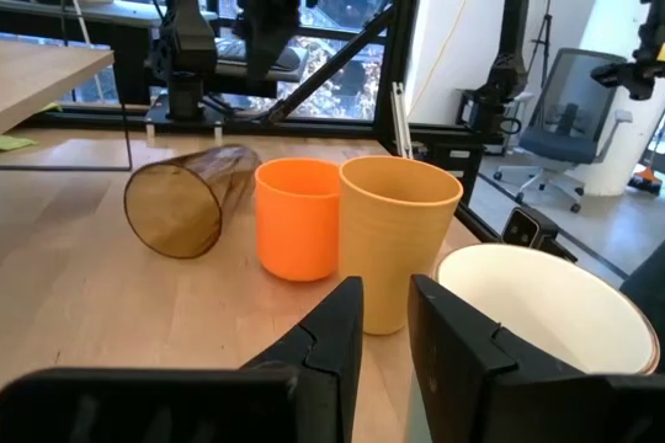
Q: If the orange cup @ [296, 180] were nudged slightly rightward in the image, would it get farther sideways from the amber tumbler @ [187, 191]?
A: yes
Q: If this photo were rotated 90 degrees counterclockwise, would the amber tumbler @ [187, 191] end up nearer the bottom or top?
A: bottom
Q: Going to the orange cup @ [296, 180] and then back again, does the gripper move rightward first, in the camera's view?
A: no
